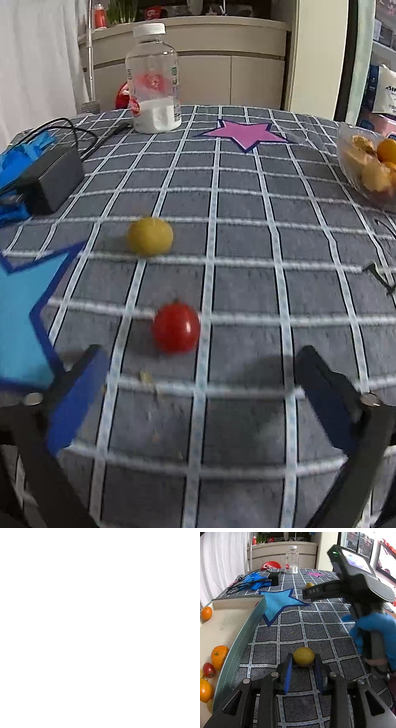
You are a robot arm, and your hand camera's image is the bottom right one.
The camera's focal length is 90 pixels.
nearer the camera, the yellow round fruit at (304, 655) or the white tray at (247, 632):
The yellow round fruit
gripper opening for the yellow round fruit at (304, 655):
2.6 centimetres
